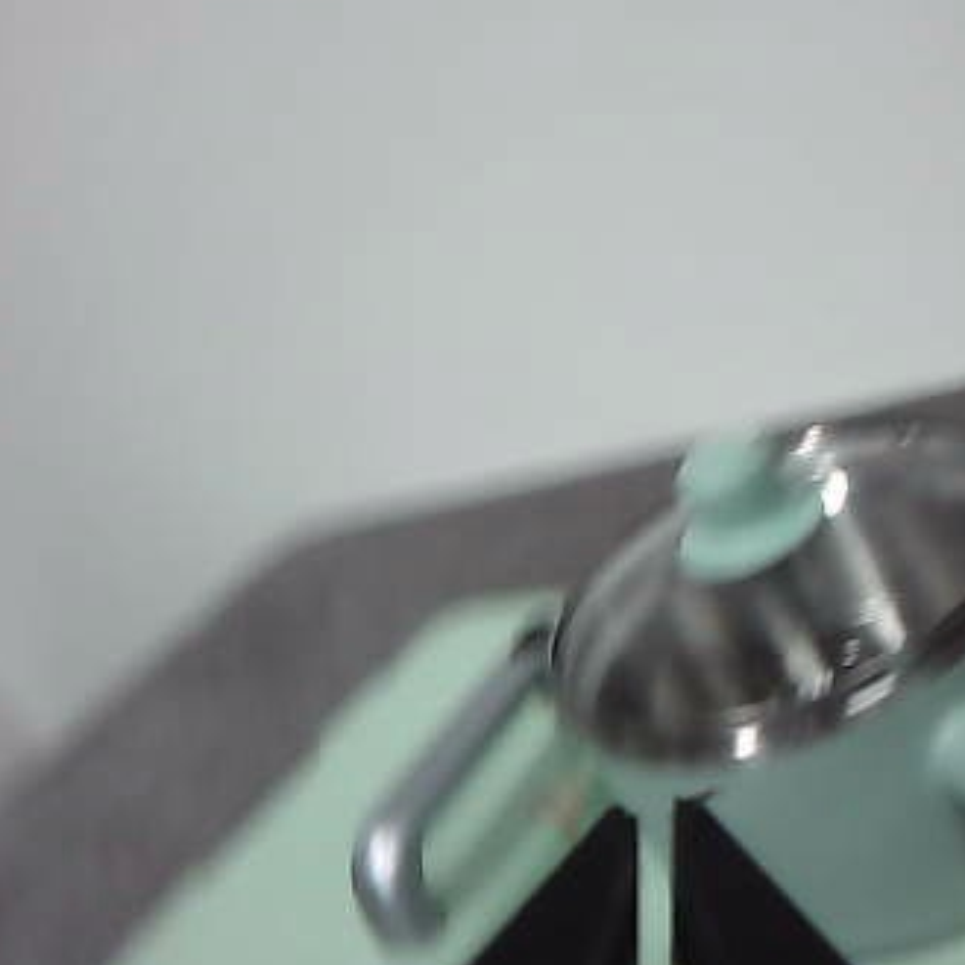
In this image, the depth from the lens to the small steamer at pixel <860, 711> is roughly 332 millimeters.
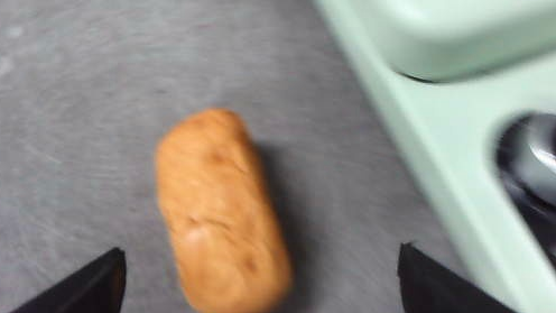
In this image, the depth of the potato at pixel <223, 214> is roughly 207 millimeters.
